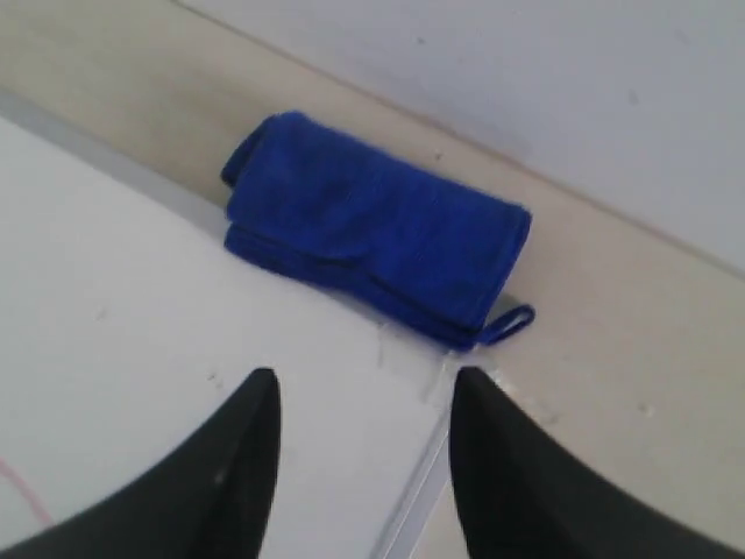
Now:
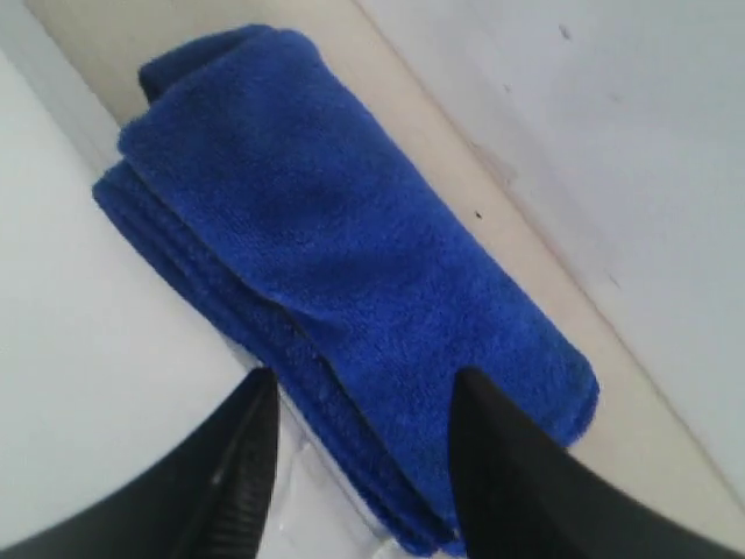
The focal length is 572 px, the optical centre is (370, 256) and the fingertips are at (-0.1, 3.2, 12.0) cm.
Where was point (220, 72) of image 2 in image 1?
[259, 155]
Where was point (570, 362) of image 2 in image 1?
[504, 210]
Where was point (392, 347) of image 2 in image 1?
[401, 249]
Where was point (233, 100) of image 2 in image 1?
[270, 166]
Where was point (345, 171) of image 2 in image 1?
[340, 173]
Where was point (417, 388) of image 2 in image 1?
[423, 263]
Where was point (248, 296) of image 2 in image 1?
[319, 261]
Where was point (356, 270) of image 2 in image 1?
[367, 220]
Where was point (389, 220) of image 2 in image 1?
[373, 186]
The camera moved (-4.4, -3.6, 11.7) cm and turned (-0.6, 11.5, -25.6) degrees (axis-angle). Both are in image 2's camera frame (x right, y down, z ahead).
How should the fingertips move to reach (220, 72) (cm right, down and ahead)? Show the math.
Match in image 1: (259, 155)
Lens distortion: small, but there's too little parallax to triangulate reliably
Depth ≈ 16.0 cm
Right of the camera = (x - centre x) * depth / focal length = (220 - 370) * 16.0 / 572 = -4.2 cm
Down from the camera = (y - centre y) * depth / focal length = (72 - 256) * 16.0 / 572 = -5.1 cm
Offset = (right, down, depth) - fingertips = (-4.2, -5.1, 16.0) - (-0.1, 3.2, 12.0) = (-4.1, -8.3, 4.0) cm
Would the fingertips close on that exact spot? no
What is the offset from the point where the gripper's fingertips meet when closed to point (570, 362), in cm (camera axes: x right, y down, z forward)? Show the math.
Match in image 1: (504, 210)
Lens distortion: small
With the camera's turn undone = (504, 210) rotated by (0.6, -11.5, 25.6) degrees = (398, 241)
Shift in x = 398 - 570 = -172 px
Pixels from centre = 398 - 370 = 28 px
Depth = (focal length * move right - pixels from centre * move ahead) / shift = (572 * (-4.4) - 28 * 11.7) / (-172) = (-2516.8 - 327.6) / (-172) = -2844.4 / (-172) = 16.5 cm
Right of the camera = (x - centre x) * depth / focal length = (570 - 370) * 16.5 / 572 = 5.8 cm
Down from the camera = (y - centre y) * depth / focal length = (362 - 256) * 16.5 / 572 = 3.1 cm
Offset = (right, down, depth) - fingertips = (5.8, 3.1, 16.5) - (-0.1, 3.2, 12.0) = (5.9, -0.1, 4.5) cm
Would the fingertips close on that exact spot? no
